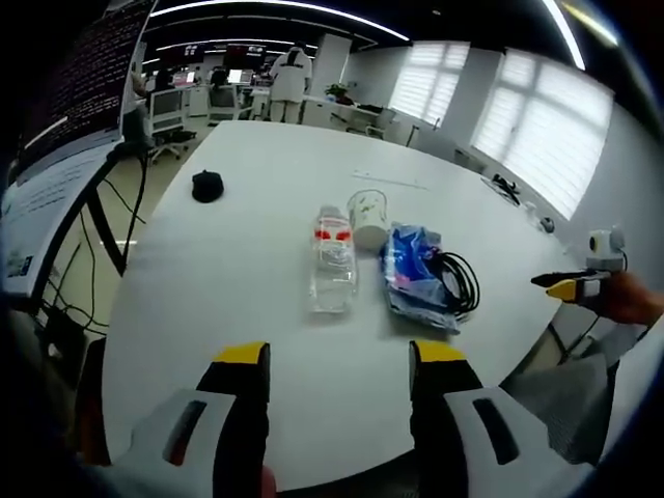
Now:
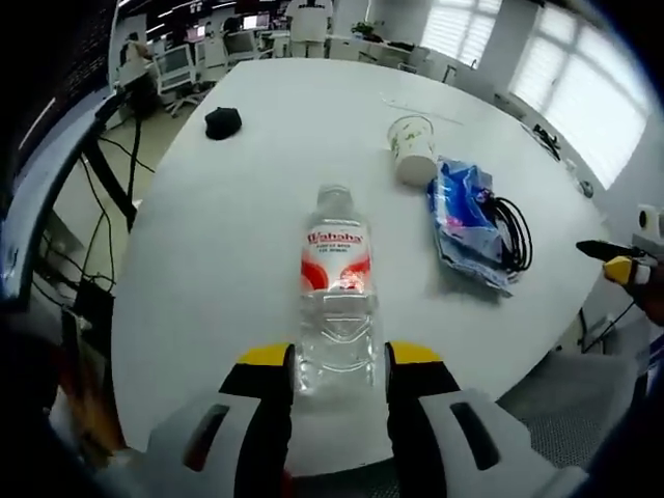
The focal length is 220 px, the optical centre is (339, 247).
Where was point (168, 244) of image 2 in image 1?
[161, 288]
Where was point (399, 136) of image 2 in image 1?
[356, 209]
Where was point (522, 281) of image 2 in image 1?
[472, 319]
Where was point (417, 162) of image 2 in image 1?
[370, 231]
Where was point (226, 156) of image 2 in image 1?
[210, 217]
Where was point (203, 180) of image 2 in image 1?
[191, 237]
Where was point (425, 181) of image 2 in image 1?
[378, 246]
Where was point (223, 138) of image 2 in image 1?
[208, 201]
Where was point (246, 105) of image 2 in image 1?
[229, 167]
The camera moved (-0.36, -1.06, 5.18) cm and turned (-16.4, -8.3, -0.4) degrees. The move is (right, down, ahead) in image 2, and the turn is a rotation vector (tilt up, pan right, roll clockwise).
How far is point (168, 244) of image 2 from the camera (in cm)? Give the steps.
Match in image 1: (161, 288)
Lens distortion: too large to triangulate
Estimated depth ≈ 18.3 cm
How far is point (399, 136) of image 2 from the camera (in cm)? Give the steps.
Match in image 1: (356, 209)
Lens distortion: too large to triangulate
Estimated depth ≈ 25.7 cm
